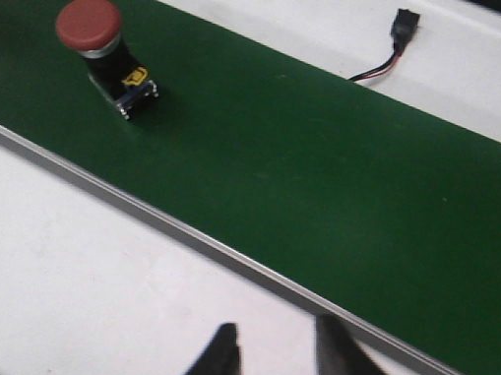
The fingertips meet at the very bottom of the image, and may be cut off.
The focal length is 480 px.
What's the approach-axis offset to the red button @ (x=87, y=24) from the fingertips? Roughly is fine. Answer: The remaining forward travel before the fingers are even with the red button @ (x=87, y=24) is 0.18 m.
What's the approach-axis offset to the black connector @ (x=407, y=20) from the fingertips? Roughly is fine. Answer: The remaining forward travel before the fingers are even with the black connector @ (x=407, y=20) is 0.36 m.
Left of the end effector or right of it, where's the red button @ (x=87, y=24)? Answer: To reach the red button @ (x=87, y=24), the hand has to go left.
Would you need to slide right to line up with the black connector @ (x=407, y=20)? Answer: Yes
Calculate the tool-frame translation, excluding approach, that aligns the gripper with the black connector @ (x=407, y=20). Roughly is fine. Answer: The alignment correction needed for the black connector @ (x=407, y=20) in the gripper's own frame is 0.11 m to the right and 0.09 m up.
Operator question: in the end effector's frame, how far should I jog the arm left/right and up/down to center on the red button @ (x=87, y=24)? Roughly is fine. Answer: The sideways and vertical offset from the gripper's axis to the red button @ (x=87, y=24) is 0.10 m to the left and 0.08 m up.
